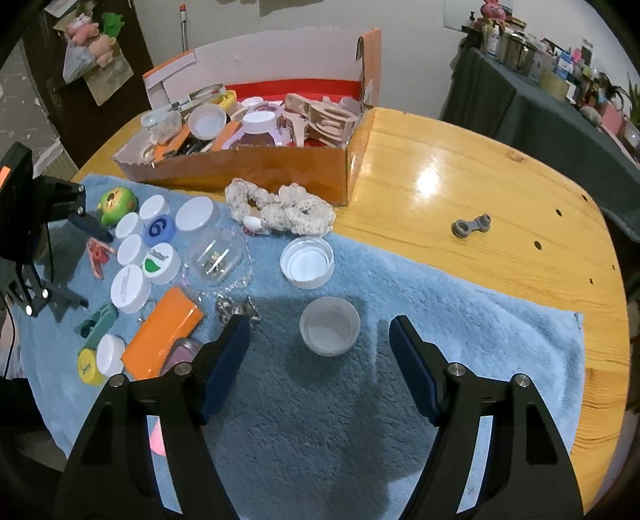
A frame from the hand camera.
What's the distance from my viewpoint to pixel (529, 246)? Don't use digits. sixteen centimetres
how far away is pixel (469, 293) from the camera in this shot
Don't use digits. thirteen centimetres
depth from camera for pixel (435, 392)
Don't use digits. six centimetres
How far off is pixel (435, 392) from pixel (343, 61)? Don't use digits. thirty-four centimetres
Pixel (343, 61) vs pixel (340, 245): is the first one farther from the camera? yes
Quick one: depth of pixel (127, 306)? Don't use digits. fourteen centimetres
How far from the camera would you say pixel (487, 166) is? Don't use digits. twenty-one centimetres
